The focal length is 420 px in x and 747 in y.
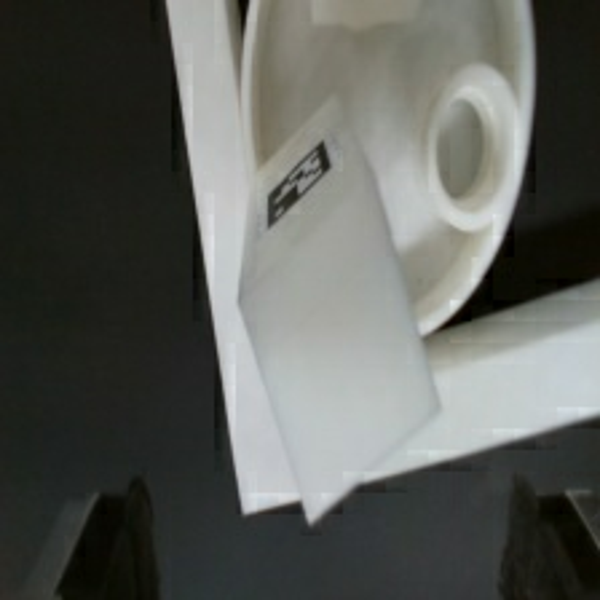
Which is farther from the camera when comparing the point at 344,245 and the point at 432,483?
the point at 432,483

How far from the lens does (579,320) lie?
0.506 feet

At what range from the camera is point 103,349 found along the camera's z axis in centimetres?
19.6

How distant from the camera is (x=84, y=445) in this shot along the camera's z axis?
201mm

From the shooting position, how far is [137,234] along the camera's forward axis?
0.189 m

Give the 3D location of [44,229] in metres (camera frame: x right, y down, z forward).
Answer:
(-0.117, -0.017, 0.190)

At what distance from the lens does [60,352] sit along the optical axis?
0.197 meters

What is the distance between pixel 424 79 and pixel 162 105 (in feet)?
0.363

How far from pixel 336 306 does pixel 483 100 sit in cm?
10.3

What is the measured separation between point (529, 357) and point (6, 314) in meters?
0.224

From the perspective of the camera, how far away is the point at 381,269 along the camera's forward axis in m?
0.094

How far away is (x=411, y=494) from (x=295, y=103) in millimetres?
113

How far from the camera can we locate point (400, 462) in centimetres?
17.0

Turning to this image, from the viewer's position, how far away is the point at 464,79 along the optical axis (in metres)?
0.158

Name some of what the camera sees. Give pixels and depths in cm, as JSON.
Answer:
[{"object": "seat", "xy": [376, 81], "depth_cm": 17.4}]

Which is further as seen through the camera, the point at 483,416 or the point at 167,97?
the point at 167,97

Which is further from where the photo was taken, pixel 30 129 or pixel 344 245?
pixel 30 129

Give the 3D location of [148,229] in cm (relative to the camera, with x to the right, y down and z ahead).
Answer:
(-6.9, -1.7, 18.8)
